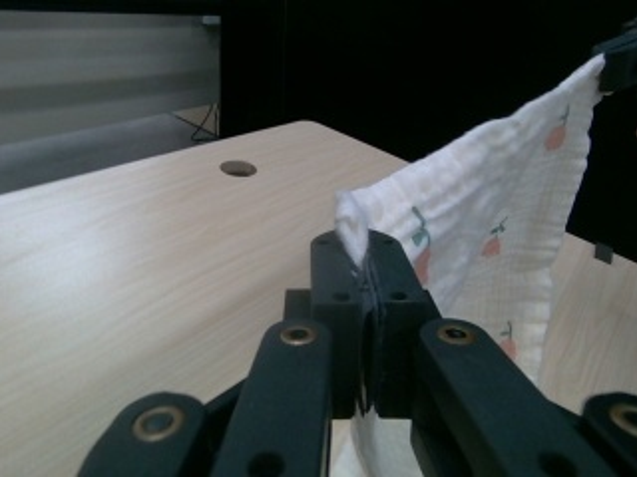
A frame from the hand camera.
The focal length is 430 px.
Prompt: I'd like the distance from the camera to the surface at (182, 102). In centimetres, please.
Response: 182.9 cm or so.

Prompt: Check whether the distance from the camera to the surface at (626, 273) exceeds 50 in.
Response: Nope

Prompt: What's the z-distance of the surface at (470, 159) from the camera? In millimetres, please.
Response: Approximately 173 mm.

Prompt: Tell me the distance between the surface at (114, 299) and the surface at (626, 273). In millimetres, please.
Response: Looks like 567 mm.

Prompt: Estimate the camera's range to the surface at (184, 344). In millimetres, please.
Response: I'd estimate 324 mm.

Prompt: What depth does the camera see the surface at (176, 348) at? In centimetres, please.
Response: The depth is 32.0 cm.

